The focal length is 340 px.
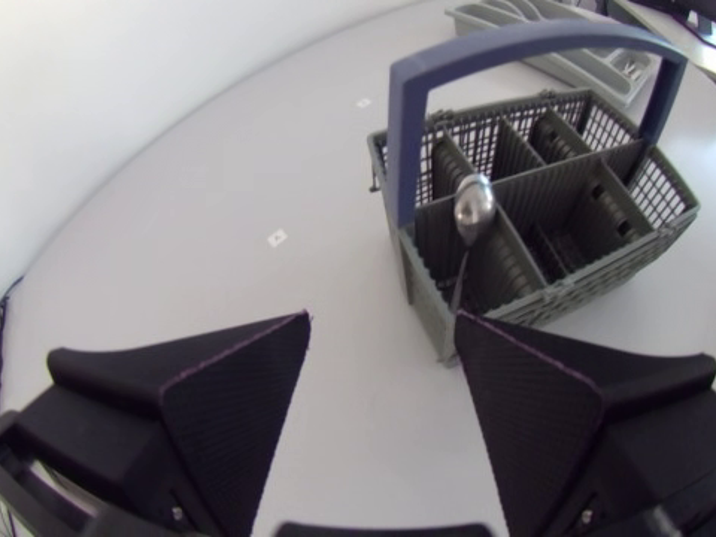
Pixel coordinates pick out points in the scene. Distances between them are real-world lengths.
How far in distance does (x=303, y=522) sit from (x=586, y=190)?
34.6 centimetres

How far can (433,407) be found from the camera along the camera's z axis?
9.58 inches

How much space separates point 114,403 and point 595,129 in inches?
13.93

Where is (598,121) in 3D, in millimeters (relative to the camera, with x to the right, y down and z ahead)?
(216, -130, 227)

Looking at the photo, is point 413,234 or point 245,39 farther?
point 245,39

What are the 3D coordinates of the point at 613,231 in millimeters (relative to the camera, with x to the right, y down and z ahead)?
(189, -24, 198)

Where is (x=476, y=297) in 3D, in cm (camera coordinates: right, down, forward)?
(9.2, 2.4, 25.3)

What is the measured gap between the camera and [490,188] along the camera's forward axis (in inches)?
7.23

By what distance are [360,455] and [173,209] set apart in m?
0.371

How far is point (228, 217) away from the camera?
0.374m

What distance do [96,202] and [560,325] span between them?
2.278 feet

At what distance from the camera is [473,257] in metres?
0.225

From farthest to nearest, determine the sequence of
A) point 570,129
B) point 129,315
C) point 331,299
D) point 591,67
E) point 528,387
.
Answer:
point 591,67
point 129,315
point 331,299
point 570,129
point 528,387

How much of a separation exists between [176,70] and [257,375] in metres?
0.603

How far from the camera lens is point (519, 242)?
175mm

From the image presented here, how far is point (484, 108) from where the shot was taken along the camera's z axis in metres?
0.223

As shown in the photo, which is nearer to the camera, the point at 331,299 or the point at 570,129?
the point at 570,129

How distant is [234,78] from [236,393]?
64.2 cm

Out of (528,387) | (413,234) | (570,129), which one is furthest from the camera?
(570,129)

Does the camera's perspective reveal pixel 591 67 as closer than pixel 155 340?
No

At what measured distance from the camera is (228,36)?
1.536 ft

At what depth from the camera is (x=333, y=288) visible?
0.308m

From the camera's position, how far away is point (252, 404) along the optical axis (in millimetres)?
71
